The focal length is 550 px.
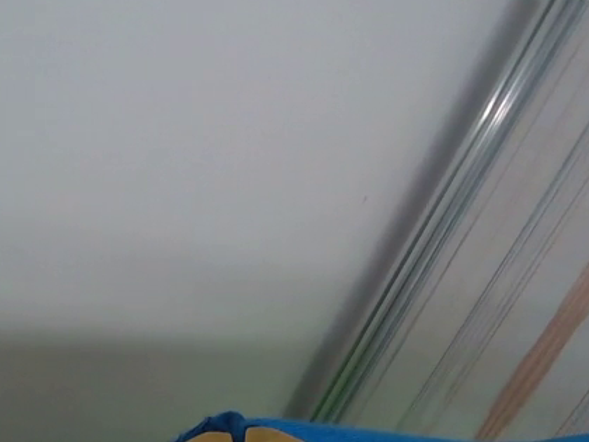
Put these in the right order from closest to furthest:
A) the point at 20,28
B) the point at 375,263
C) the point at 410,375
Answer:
the point at 20,28 < the point at 410,375 < the point at 375,263

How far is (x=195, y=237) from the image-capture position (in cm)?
74.1

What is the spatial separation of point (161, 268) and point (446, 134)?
0.551m

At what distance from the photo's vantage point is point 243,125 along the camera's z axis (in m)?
0.707

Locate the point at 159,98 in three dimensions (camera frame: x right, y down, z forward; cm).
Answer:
(-15.4, -13.8, 61.5)

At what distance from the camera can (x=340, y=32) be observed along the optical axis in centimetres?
73.7

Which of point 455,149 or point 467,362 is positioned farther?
point 455,149

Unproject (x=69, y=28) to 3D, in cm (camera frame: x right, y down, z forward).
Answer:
(-21.9, -18.8, 52.2)

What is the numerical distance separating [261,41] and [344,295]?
52.2 cm

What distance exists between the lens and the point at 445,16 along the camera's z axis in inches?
33.31

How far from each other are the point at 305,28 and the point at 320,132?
0.152 meters

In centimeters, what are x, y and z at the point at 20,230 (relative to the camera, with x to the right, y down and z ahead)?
(-30.5, 1.0, 57.9)

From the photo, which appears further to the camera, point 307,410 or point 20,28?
point 307,410

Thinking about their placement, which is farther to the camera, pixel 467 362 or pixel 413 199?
pixel 413 199

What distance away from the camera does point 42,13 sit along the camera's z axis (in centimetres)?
50.2

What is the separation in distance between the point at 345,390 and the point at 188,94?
63.6 centimetres

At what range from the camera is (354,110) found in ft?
2.680

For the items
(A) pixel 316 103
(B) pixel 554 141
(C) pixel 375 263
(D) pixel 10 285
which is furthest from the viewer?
(C) pixel 375 263

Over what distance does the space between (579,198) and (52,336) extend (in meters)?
0.749

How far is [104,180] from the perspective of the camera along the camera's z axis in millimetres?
616

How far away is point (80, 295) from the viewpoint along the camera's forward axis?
665mm

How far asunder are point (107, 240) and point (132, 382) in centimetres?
25.7

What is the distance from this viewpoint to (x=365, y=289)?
3.414 feet
